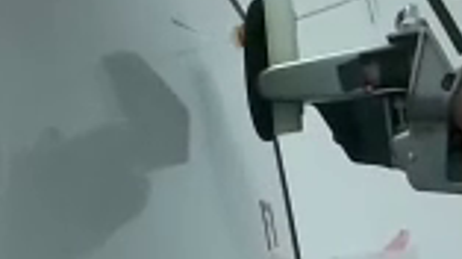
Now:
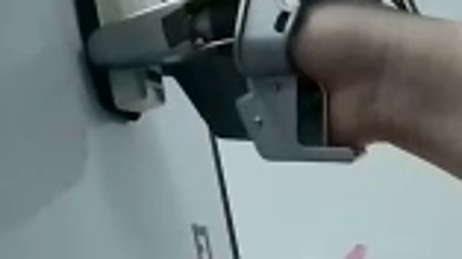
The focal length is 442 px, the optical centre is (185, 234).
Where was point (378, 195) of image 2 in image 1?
hidden
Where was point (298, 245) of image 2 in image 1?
[347, 231]
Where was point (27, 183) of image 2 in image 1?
[150, 157]
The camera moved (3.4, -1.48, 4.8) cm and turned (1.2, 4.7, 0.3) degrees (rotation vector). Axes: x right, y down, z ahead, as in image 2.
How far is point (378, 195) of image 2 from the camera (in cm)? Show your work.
In image 1: hidden, so can't triangulate
Depth ≈ 126.8 cm
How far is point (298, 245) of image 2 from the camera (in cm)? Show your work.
In image 1: (347, 231)
Lens distortion: too large to triangulate
Depth ≈ 135.3 cm
